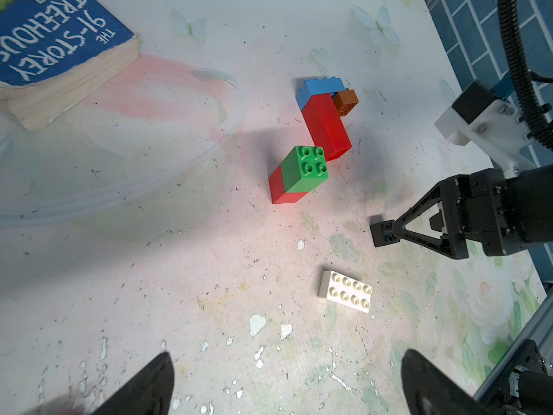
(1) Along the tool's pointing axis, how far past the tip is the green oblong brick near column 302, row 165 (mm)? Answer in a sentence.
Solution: The approach depth from the fingertips to the green oblong brick near column 302, row 165 is about 159 millimeters.
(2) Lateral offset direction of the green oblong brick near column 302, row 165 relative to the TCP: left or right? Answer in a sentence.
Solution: The green oblong brick near column 302, row 165 lies to the gripper's right.
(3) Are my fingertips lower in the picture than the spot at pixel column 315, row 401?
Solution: No.
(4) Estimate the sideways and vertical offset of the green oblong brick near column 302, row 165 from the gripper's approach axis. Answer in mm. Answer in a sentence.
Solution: The sideways and vertical offset from the gripper's axis to the green oblong brick near column 302, row 165 is 15 millimeters right and 33 millimeters up.
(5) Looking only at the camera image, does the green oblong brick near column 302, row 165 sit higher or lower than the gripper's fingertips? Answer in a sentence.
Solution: In the camera image, the green oblong brick near column 302, row 165 appears higher than the gripper's fingertips.
